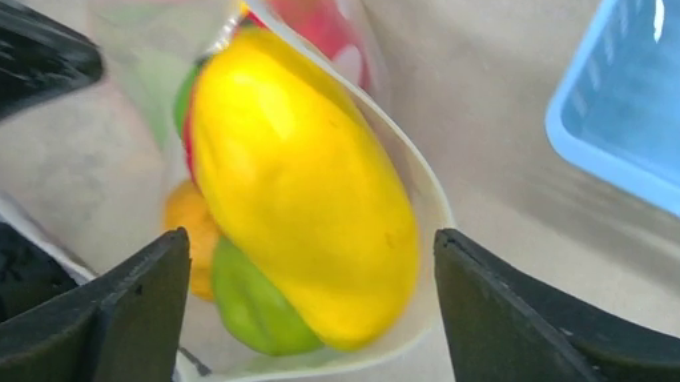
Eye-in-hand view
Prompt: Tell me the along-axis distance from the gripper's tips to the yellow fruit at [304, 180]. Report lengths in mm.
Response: 34 millimeters

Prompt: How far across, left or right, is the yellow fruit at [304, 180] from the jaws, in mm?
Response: Left by 3 millimeters

